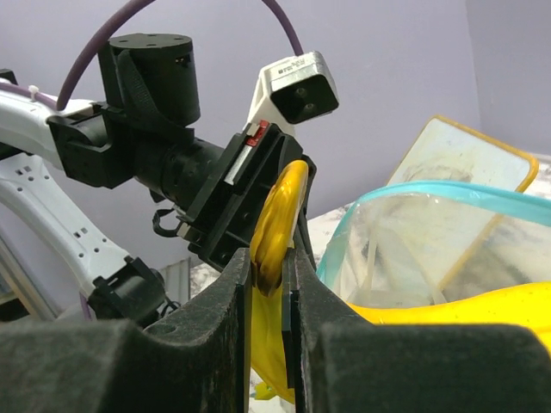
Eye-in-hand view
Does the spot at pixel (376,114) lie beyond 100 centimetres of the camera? No.
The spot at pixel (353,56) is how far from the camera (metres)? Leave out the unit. 0.751
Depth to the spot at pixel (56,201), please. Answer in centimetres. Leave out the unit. 47.9
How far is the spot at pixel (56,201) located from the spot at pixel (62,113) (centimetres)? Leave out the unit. 18.2
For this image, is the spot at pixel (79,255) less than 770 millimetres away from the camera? Yes.
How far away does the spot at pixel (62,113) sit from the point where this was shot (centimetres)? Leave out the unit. 33.9
